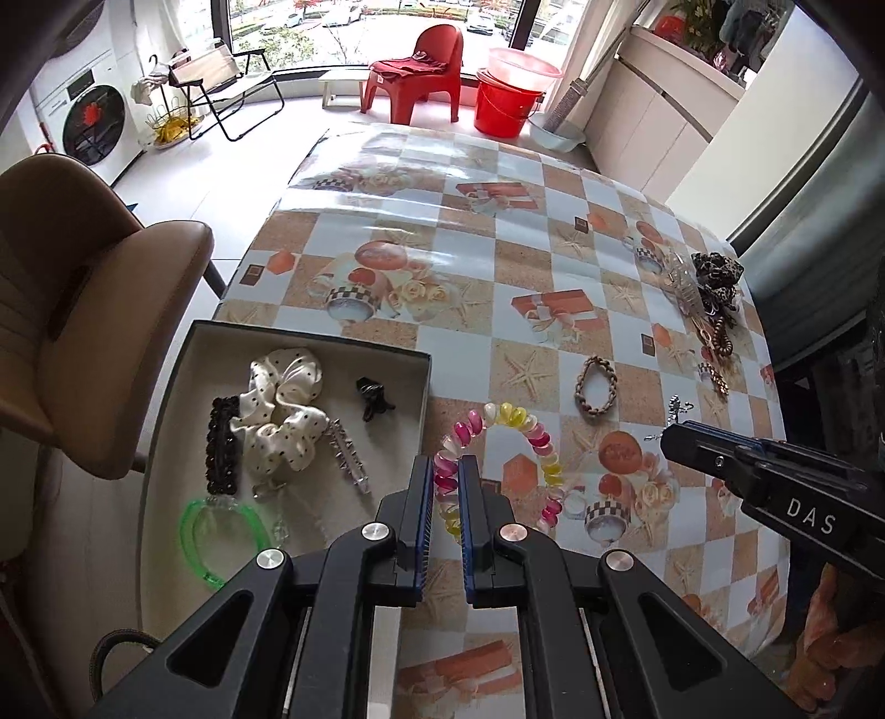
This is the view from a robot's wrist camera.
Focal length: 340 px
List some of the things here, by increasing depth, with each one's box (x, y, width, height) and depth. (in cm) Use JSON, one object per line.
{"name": "green bracelet", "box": [179, 496, 94, 93], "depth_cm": 19.0}
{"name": "black hair claw clip", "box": [356, 377, 39, 45], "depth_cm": 24.7}
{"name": "white rectangular tray", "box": [138, 321, 292, 395], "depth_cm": 25.0}
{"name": "brown braided bracelet", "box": [712, 314, 21, 43], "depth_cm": 35.6}
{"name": "red plastic bucket", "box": [474, 69, 69, 70], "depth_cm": 124.3}

